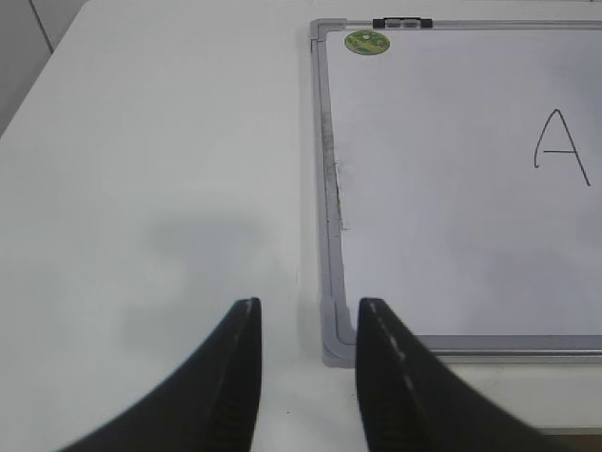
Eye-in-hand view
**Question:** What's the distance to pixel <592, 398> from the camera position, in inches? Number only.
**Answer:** 12.4

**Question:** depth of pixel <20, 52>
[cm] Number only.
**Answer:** 52.3

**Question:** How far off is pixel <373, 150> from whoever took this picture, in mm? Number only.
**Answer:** 455

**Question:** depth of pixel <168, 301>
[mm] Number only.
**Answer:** 356

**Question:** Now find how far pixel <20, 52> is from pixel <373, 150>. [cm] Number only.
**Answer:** 40.9

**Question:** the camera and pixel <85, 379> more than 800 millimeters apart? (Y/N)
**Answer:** N.

